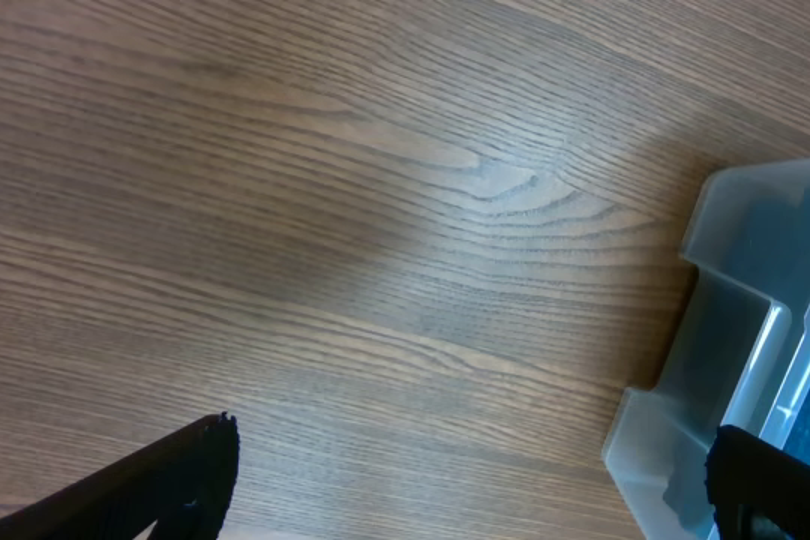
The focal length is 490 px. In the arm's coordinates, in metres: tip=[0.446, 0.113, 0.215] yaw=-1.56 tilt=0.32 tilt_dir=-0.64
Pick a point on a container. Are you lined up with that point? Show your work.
Container: pixel (789, 216)
Where the gripper would land: (399, 256)
Offset right in the image ≈ 0.200 m
Offset up in the image ≈ 0.032 m
Image right, in the arm's axes = (cos(yaw), sin(yaw)) = (cos(-1.56), sin(-1.56)) = (0.011, -1.000)
Image up, in the arm's axes = (-sin(yaw), cos(yaw)) = (1.000, 0.011)
Move = offset right · image right + offset up · image up = 0.200 · (0.011, -1.000) + 0.032 · (1.000, 0.011) = (0.034, -0.200) m
Goal = tip + move = (0.446, 0.113) + (0.034, -0.200) = (0.480, -0.087) m
Length of the move = √(0.034² + (-0.200)²) = 0.203 m
Lined up (within 0.02 m)? 0.203 ≥ 0.02, so no
